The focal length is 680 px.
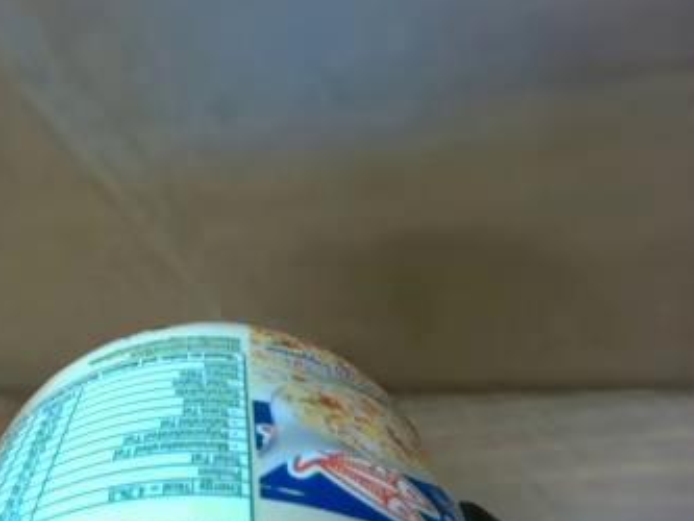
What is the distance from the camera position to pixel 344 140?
166 mm

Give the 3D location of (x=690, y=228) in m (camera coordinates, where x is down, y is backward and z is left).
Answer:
(-0.007, -0.178, -0.080)

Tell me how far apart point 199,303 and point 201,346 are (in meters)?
0.148

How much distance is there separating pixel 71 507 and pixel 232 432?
18 millimetres

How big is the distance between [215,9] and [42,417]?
0.304ft

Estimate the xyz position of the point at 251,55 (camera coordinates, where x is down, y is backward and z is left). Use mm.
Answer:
(-45, -147, 21)

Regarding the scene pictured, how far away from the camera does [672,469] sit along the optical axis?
218 mm

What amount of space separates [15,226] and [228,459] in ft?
0.572

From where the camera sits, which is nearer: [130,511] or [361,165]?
[130,511]

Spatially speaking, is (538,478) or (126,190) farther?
(538,478)

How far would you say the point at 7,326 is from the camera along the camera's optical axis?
10.60 inches

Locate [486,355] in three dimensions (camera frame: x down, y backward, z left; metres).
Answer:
(0.032, -0.236, -0.045)

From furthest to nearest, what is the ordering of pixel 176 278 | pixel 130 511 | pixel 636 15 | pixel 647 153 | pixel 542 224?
pixel 176 278 → pixel 542 224 → pixel 647 153 → pixel 636 15 → pixel 130 511

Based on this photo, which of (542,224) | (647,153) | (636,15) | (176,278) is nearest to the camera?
(636,15)

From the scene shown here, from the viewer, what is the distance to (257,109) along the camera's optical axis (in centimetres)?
16.0

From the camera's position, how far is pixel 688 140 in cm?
15.7

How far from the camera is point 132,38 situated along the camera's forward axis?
146 mm

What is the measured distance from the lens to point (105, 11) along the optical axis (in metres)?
0.140

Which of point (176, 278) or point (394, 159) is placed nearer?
point (394, 159)

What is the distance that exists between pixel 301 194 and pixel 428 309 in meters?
0.061

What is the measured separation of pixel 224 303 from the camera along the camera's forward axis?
0.759 ft

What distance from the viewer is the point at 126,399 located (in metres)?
0.078

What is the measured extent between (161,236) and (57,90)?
5.9 cm
